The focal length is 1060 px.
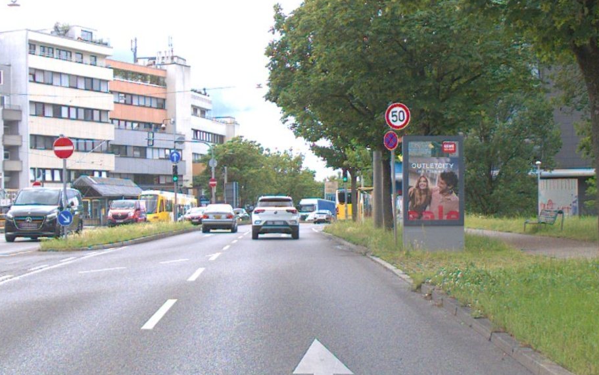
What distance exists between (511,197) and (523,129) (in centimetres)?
441

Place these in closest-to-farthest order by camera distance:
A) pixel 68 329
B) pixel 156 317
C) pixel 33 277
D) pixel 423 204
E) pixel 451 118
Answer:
1. pixel 68 329
2. pixel 156 317
3. pixel 33 277
4. pixel 423 204
5. pixel 451 118

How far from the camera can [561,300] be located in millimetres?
10748

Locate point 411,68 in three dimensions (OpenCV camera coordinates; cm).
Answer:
(283, -285, 2669)

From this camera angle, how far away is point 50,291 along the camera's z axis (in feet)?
51.5

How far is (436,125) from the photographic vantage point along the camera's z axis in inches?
1091

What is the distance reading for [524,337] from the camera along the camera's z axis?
9678mm

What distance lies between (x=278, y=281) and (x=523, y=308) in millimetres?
6880

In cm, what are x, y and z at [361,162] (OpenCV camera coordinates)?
(264, -102, 4526)

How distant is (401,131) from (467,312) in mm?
18026

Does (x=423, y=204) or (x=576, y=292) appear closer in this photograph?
(x=576, y=292)

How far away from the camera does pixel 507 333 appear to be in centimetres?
1030

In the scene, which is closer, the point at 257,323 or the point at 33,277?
the point at 257,323

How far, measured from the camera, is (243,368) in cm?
885

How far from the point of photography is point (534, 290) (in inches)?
491

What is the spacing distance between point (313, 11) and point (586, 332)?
20962 millimetres

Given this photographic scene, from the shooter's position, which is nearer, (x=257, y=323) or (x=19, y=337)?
(x=19, y=337)

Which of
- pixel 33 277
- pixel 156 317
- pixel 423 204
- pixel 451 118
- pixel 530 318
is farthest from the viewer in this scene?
pixel 451 118

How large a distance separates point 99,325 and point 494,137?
61.4 m

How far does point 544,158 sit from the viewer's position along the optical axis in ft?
245

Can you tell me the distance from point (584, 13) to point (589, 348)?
457cm

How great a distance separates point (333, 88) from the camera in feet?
108

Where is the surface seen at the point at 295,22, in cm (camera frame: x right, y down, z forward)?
(-12, -505, 3398)
